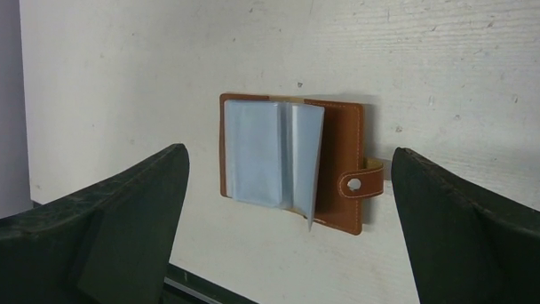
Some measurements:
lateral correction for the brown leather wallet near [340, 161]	right
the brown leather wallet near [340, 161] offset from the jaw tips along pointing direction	3 inches
